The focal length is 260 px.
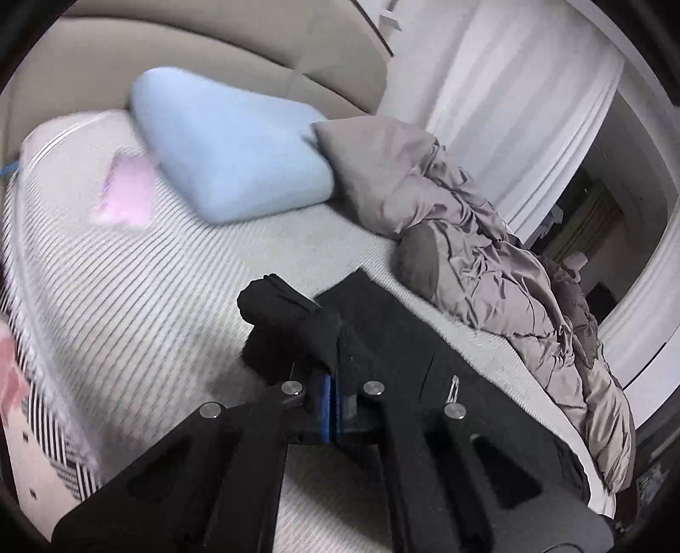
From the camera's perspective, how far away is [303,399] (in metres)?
0.076

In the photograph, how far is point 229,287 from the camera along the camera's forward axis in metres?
0.290

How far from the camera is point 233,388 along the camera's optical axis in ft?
0.677

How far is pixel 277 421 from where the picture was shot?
0.063 metres

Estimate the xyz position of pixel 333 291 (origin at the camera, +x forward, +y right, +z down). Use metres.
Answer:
(0.403, -0.001, 0.034)

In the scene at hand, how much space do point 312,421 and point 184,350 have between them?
187 millimetres

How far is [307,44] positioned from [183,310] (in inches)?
44.56

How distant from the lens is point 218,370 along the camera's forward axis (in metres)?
0.210

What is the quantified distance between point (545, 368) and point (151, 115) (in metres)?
1.146

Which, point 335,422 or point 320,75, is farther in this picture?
point 320,75

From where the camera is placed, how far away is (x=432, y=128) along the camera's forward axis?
156.2 cm

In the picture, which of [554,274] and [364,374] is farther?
[554,274]

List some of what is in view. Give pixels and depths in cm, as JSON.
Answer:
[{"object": "striped bed", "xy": [148, 306], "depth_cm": 20.4}]

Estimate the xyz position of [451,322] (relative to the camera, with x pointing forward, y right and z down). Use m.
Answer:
(0.584, 0.286, 0.128)

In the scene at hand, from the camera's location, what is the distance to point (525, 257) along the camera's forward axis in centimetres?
71.9

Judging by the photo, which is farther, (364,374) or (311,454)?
(311,454)

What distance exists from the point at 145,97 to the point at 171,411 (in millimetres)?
527

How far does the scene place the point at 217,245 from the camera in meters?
0.325
